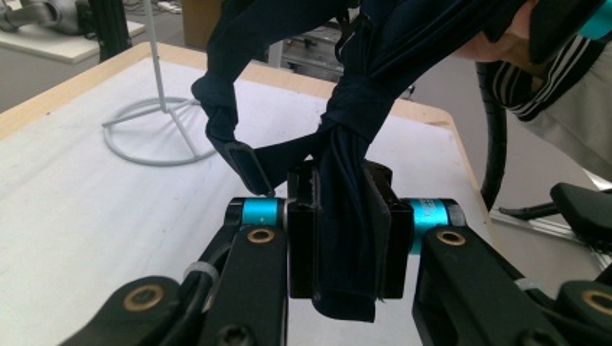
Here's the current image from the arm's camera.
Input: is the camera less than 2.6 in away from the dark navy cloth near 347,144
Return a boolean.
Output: false
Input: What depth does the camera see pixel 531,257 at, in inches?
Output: roughly 48.1 in
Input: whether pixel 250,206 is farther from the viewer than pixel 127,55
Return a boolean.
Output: false
